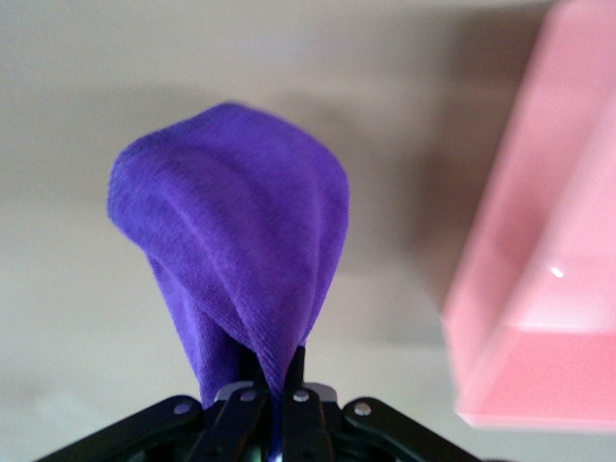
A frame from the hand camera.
[request] Please give distance of pixel (x=530, y=55) from pixel (x=429, y=414).
A. 227 mm
B. 460 mm
[reply] B
[request] Distance of pixel (x=161, y=422) from the lens?
A. 59 mm
B. 177 mm
C. 307 mm
D. 102 mm
[reply] D
[request] Less than 100 mm between the lens and pixel (x=530, y=55)?
A. Yes
B. No
[reply] B
[request] Which is at less depth: pixel (x=351, y=243) or pixel (x=253, y=22)?
A. pixel (x=351, y=243)
B. pixel (x=253, y=22)
[reply] B
[request] Tell me how far into the scene pixel (x=38, y=291) sits, measured from the camera.
A. 379 mm
B. 596 mm
[reply] A
[request] Work out how far pixel (x=74, y=295) is from the camera's viewpoint.
A. 382 mm
B. 267 mm
C. 187 mm
[reply] A
